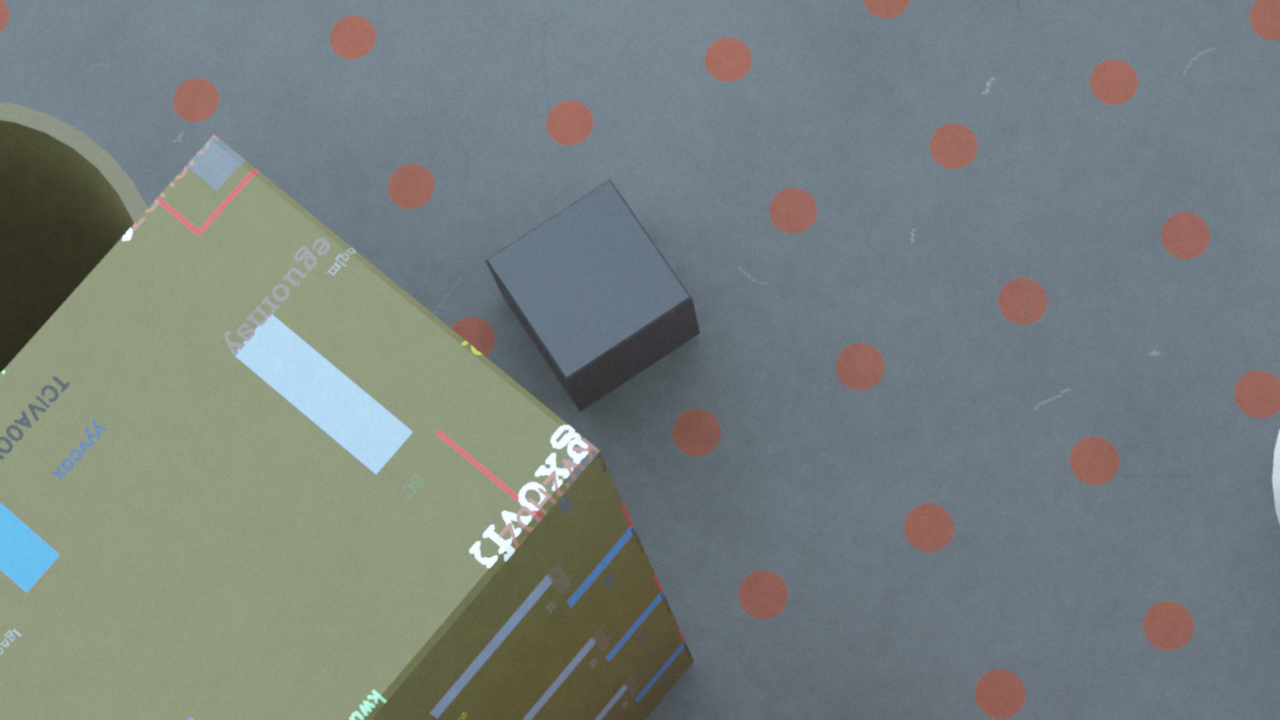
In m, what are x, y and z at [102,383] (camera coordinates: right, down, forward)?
(-0.063, 0.003, 0.317)

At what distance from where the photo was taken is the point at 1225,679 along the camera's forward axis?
501mm

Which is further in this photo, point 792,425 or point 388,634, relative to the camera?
point 792,425

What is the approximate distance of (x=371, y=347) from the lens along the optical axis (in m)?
0.316

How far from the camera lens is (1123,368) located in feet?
1.691

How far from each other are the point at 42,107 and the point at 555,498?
0.267 meters

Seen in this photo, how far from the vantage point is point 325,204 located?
0.535 m

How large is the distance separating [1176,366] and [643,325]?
0.342ft

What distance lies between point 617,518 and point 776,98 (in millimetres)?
201

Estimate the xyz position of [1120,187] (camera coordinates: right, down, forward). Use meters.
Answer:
(0.094, -0.034, 0.524)

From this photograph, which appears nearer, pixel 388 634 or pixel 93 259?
pixel 388 634

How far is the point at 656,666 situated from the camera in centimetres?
47.0

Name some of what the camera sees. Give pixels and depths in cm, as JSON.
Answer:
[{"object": "cube", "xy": [595, 295], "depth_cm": 49.7}]

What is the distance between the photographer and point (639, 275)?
19.60 inches

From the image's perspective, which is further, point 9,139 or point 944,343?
point 944,343

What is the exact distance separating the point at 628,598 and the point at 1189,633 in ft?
0.490

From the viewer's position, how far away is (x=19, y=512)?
314 mm

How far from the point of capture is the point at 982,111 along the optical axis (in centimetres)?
52.9
